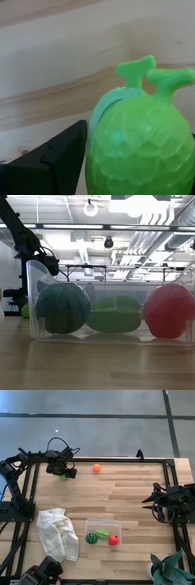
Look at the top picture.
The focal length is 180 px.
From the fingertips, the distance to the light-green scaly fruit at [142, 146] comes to 4.8 cm.
